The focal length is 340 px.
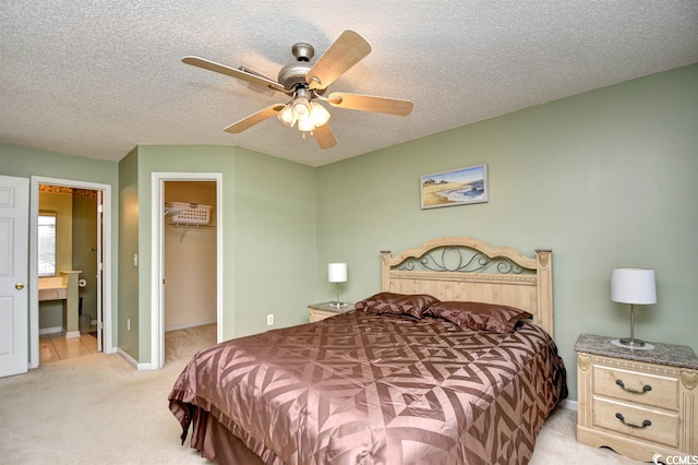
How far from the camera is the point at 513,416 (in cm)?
173

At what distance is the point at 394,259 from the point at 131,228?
123 inches

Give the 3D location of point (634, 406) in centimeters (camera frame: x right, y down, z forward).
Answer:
(174, 106, 205)

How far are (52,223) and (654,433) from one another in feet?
24.8

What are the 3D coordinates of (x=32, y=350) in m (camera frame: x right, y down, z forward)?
(-3.55, 1.33, 3.77)

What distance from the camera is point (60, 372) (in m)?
3.60

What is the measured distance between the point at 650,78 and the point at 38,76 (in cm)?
428

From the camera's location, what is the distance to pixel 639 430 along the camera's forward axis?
2.03 metres

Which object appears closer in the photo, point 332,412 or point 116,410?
point 332,412

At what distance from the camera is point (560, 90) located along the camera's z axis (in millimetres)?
2615

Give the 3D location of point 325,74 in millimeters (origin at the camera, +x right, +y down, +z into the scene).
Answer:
(-120, -807, 1721)

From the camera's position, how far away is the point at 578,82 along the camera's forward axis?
8.20 ft

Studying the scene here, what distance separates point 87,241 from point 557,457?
692 centimetres

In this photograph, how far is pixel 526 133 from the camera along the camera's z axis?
294cm

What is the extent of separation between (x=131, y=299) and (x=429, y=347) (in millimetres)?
3598

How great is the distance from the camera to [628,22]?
6.02ft

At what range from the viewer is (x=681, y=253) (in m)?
2.28

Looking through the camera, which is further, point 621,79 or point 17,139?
point 17,139

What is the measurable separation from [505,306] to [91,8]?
3.27 m

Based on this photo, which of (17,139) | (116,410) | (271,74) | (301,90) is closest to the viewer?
(301,90)

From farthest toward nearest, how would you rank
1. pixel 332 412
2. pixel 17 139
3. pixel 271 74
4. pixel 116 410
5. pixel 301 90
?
pixel 17 139 → pixel 116 410 → pixel 271 74 → pixel 301 90 → pixel 332 412

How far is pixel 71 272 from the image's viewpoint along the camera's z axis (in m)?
5.10
